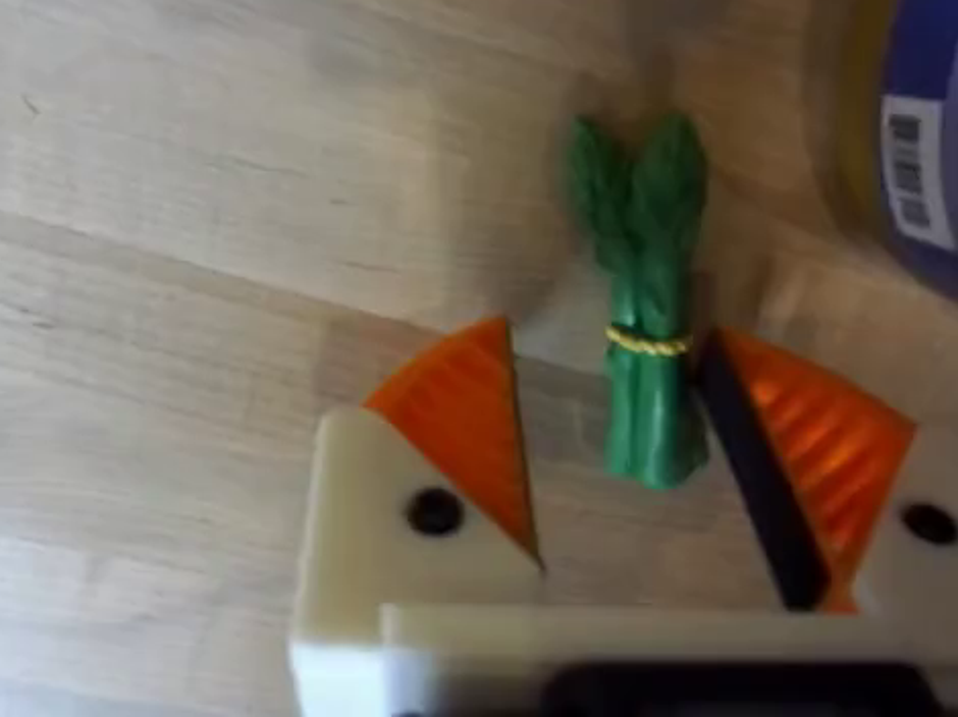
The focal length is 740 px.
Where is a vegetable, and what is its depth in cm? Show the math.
Location: (645, 310)
Edges: (635, 151), (651, 486)
Size in the image = √((651 − 635)² + (486 − 151)²) = 335 px
True size ≈ 9.3 cm
Depth = focal length × true size / size in the image = 740 × 9.3 / 335 = 20.5 cm
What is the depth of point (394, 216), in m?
0.194
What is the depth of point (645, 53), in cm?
18.7
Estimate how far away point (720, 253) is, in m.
0.211
